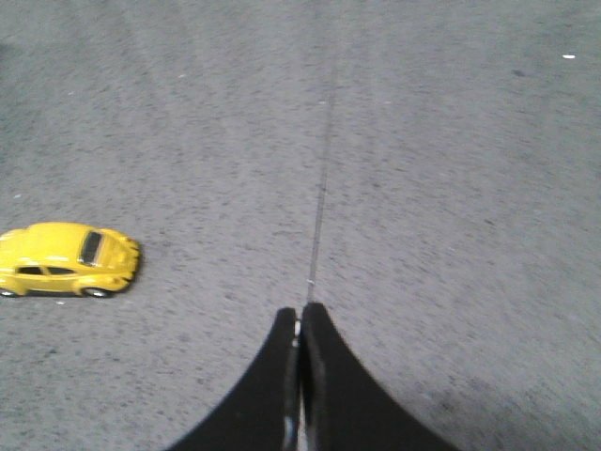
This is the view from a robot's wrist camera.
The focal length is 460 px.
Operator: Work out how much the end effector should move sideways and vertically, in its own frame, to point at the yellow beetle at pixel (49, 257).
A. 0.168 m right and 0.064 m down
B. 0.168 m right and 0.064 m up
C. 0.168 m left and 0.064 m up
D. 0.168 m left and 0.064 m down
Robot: D. 0.168 m left and 0.064 m down
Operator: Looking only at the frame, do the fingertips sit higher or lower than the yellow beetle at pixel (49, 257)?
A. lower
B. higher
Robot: A. lower
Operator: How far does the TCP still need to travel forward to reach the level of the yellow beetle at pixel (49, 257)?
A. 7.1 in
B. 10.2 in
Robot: A. 7.1 in
